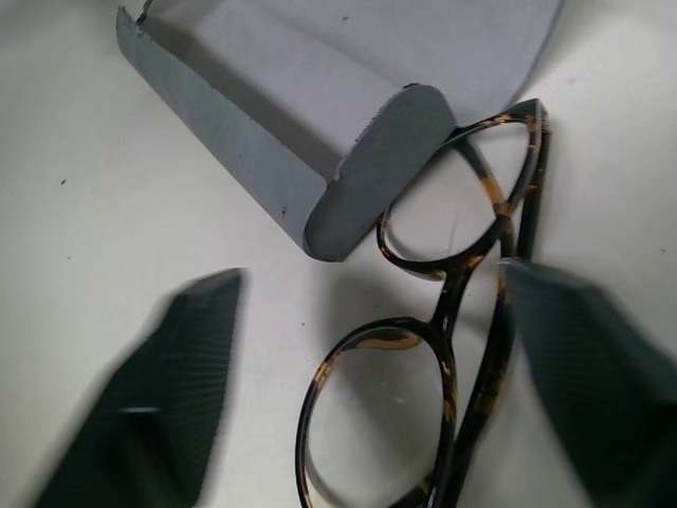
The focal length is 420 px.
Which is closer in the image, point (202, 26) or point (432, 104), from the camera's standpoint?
point (432, 104)

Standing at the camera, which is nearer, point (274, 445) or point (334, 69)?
point (274, 445)

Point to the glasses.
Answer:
[445, 349]

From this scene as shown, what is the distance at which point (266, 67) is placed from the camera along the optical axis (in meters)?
0.189

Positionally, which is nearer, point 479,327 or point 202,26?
point 479,327

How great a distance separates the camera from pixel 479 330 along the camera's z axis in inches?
4.42

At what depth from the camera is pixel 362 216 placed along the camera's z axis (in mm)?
130

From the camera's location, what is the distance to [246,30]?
0.673 feet

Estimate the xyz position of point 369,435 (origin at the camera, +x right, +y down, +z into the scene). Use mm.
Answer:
(9, 49, 111)

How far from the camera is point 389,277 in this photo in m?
0.128

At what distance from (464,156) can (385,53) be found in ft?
0.201

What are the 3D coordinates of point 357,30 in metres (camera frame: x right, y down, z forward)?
(0.010, -0.096, 0.179)

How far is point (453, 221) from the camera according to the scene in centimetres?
12.9

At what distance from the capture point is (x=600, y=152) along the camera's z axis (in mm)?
123

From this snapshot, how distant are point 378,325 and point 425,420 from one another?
1.12 inches

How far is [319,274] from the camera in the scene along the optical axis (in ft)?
0.446

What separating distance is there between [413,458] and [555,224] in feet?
0.246

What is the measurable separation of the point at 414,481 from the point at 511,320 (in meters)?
0.048
